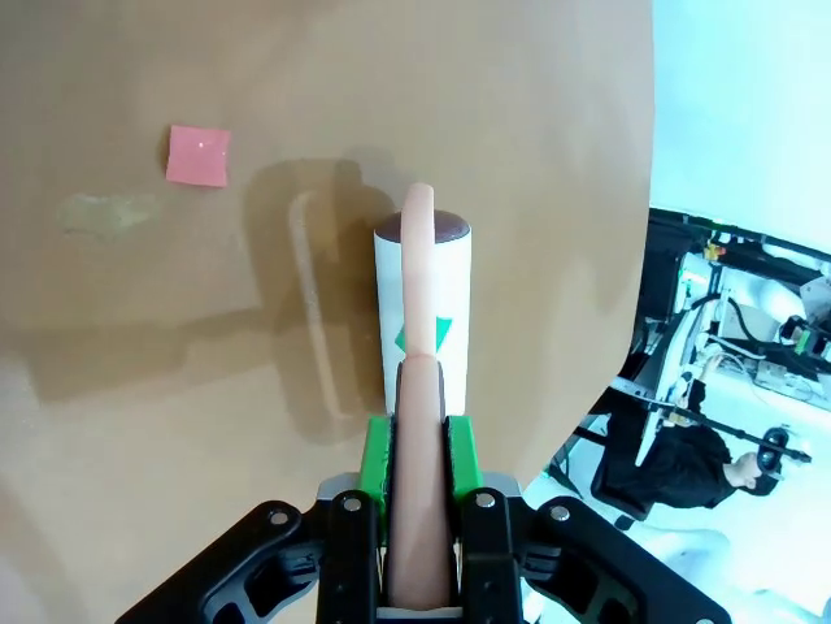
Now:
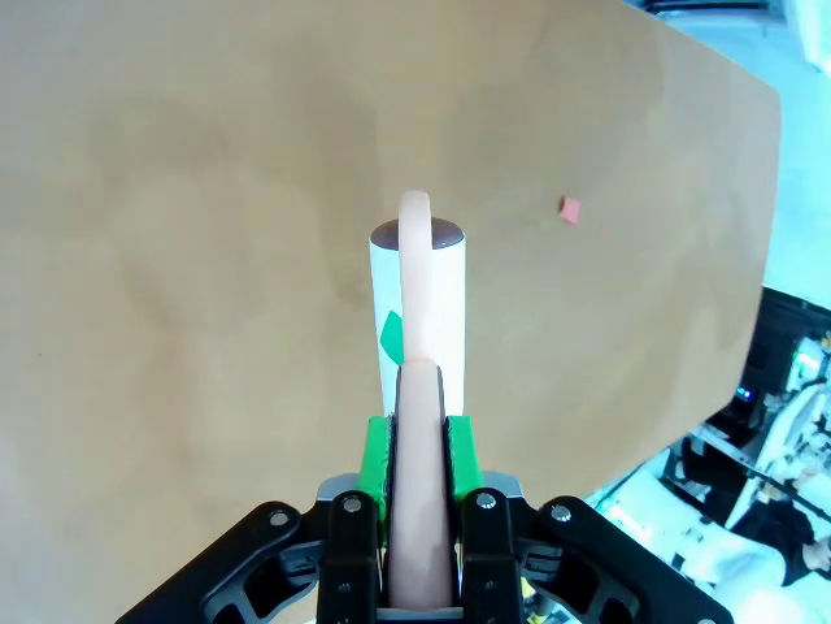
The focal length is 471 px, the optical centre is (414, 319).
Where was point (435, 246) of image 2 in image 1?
moved
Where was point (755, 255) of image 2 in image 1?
[636, 172]
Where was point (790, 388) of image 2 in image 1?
[678, 309]
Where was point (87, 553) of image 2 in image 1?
out of view
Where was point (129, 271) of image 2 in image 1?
out of view
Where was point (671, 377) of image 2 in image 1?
[540, 385]
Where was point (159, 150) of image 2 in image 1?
out of view
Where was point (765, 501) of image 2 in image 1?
[671, 426]
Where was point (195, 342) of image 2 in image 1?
out of view
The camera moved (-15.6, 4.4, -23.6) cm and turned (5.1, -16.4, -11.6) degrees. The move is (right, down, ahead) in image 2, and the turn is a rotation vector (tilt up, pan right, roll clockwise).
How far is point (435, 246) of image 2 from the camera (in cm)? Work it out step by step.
Same point in image 1: it moved, so can't triangulate
Depth ≈ 16.4 cm
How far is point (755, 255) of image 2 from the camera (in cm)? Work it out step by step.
Same point in image 1: (636, 172)
Lens distortion: too large to triangulate
Depth ≈ 64.0 cm
